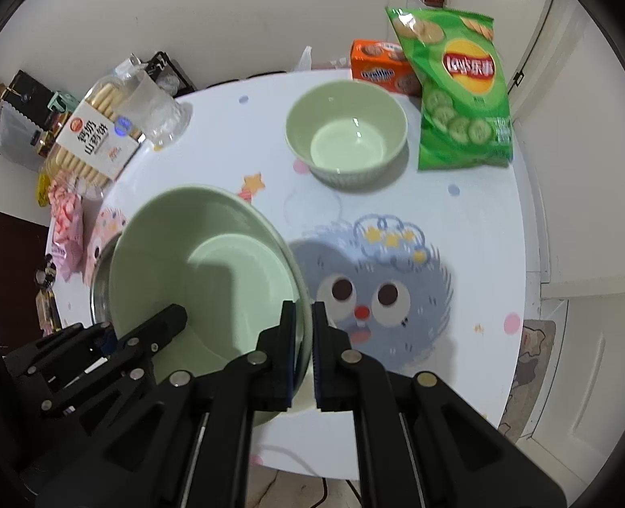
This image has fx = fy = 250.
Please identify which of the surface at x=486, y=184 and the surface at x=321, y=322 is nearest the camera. The surface at x=321, y=322
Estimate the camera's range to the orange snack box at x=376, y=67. 227 mm
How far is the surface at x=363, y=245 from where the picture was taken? 246 mm
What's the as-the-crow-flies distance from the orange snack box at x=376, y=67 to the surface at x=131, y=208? 409 mm
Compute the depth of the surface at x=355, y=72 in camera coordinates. 247 mm
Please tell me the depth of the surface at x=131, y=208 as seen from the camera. 313 mm
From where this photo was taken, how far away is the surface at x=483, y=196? 229 mm
